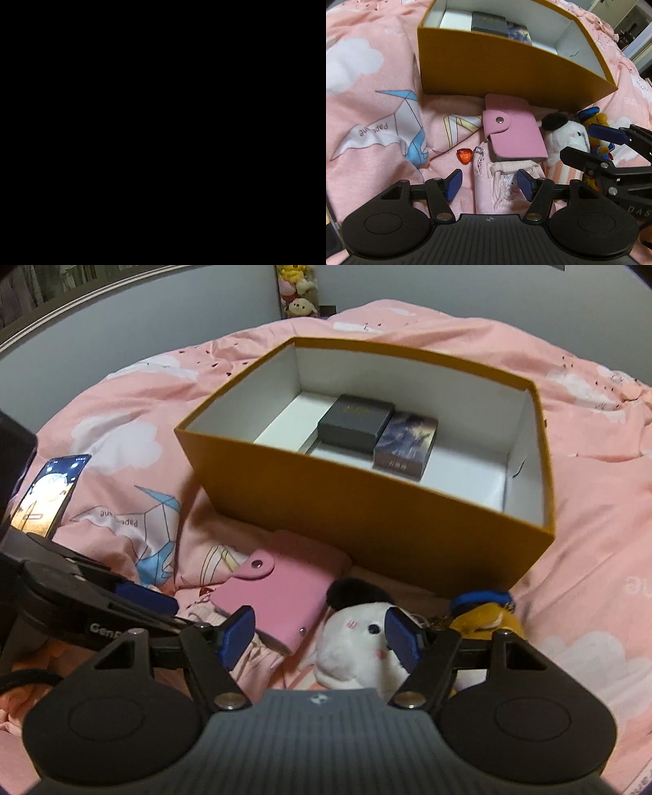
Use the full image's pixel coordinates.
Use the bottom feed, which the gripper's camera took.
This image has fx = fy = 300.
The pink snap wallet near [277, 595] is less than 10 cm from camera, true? Nope.
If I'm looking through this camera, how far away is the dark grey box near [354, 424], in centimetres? Approx. 32.8 cm.
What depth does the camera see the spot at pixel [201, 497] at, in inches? Approx. 12.1 in.
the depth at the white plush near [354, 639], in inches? Approx. 6.7 in.
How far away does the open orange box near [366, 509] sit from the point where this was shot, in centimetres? Approx. 19.8 cm.
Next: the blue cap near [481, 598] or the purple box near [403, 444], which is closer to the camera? The blue cap.
